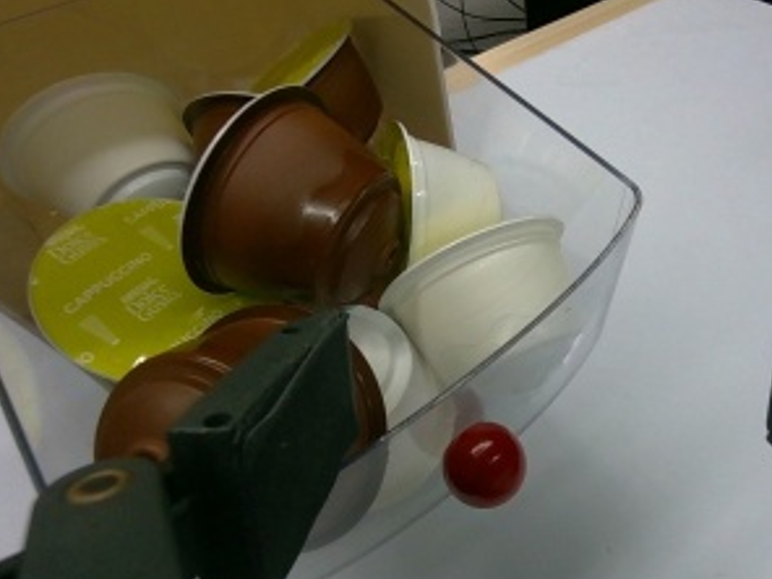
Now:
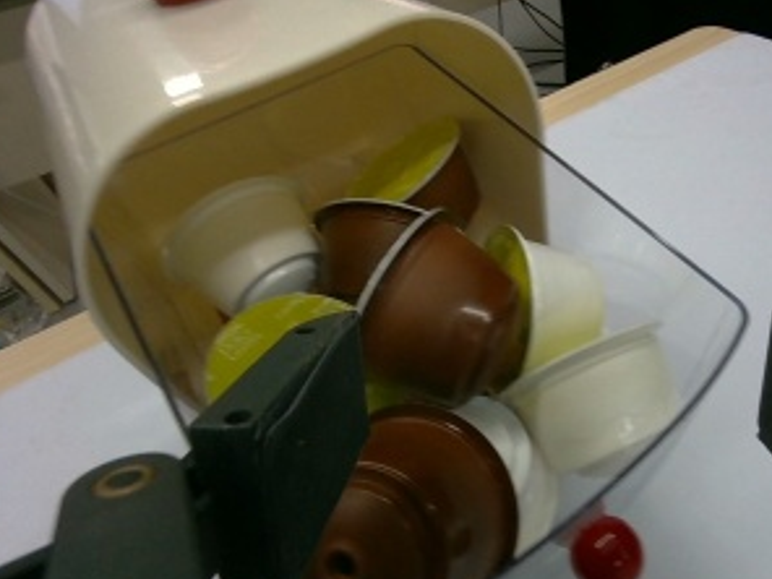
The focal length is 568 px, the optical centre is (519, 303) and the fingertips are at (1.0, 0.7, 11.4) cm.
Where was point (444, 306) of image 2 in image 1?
[292, 193]
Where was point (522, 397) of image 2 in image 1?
[404, 303]
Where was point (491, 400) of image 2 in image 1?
[371, 309]
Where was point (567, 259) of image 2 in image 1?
[460, 158]
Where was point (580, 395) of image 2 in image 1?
[461, 293]
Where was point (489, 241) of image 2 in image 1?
[378, 143]
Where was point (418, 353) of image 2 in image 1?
[263, 245]
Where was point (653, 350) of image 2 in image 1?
[550, 248]
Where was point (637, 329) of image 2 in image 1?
[527, 222]
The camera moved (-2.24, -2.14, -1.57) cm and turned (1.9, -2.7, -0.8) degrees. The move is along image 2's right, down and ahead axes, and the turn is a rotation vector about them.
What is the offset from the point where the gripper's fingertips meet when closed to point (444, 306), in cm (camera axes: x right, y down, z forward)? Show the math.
Match in image 1: (292, 193)
Lens distortion: small
With the camera's turn undone = (292, 193) rotated by (-1.9, 2.7, 0.8) degrees = (325, 211)
Disparity in x = 325 - 444 = -119 px
Pixels from centre = 325 - 519 = -194 px
Depth = (focal length * move right - pixels from centre * move ahead) / disparity = (568 * (-2.24) - (-194) * (-1.57)) / (-119) = (-1272.32 - 304.58) / (-119) = -1576.9 / (-119) = 13.3 cm
Right of the camera = (x - centre x) * depth / focal length = (444 - 519) * 13.3 / 568 = -1.8 cm
Down from the camera = (y - centre y) * depth / focal length = (306 - 303) * 13.3 / 568 = 0.1 cm
From the fingertips = (right, down, depth) - fingertips = (-1.8, 0.1, 13.3) - (1.0, 0.7, 11.4) = (-2.8, -0.6, 1.9) cm
Is that point where the fingertips would close? no
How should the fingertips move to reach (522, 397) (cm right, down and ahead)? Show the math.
Match in image 1: (404, 303)
Lens distortion: small
With the camera's turn undone = (404, 303) rotated by (-1.9, 2.7, 0.8) degrees = (431, 320)
Disparity in x = 431 - 522 = -91 px
Pixels from centre = 431 - 519 = -88 px
Depth = (focal length * move right - pixels from centre * move ahead) / disparity = (568 * (-2.24) - (-88) * (-1.57)) / (-91) = (-1272.32 - 138.16) / (-91) = -1410.48 / (-91) = 15.5 cm
Right of the camera = (x - centre x) * depth / focal length = (522 - 519) * 15.5 / 568 = 0.1 cm
Down from the camera = (y - centre y) * depth / focal length = (397 - 303) * 15.5 / 568 = 2.6 cm
From the fingertips = (right, down, depth) - fingertips = (0.1, 2.6, 15.5) - (1.0, 0.7, 11.4) = (-0.9, 1.9, 4.1) cm
Is that point where the fingertips would close? no
